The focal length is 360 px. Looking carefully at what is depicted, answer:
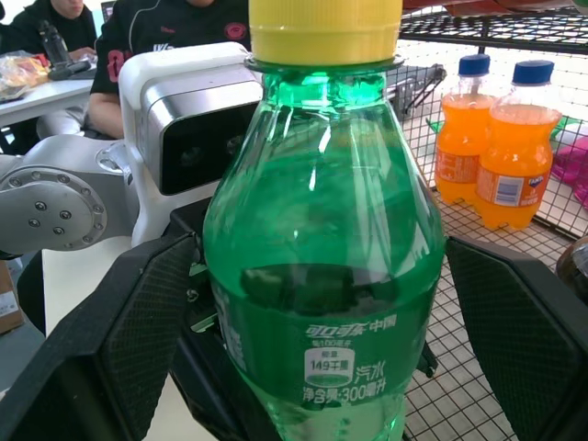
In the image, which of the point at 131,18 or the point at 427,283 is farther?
the point at 131,18

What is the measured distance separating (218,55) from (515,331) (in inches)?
4.31

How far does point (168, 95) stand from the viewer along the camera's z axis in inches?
4.26

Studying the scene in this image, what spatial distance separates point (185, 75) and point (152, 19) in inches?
34.53

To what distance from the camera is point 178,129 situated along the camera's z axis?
0.109m

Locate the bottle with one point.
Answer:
(322, 276)

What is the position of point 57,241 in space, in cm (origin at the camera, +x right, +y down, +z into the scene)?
(-14.1, 1.4, 21.6)

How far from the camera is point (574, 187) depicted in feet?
1.339

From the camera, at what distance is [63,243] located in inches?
8.64

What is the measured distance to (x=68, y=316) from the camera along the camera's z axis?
0.061 metres

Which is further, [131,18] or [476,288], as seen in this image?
[131,18]

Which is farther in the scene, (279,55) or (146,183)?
(146,183)

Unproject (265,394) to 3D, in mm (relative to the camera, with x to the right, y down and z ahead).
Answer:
(-7, 48, 97)

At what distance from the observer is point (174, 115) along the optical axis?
10.7 centimetres

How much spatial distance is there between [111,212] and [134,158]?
87 mm

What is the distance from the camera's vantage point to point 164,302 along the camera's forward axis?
0.253ft

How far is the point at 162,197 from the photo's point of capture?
135mm
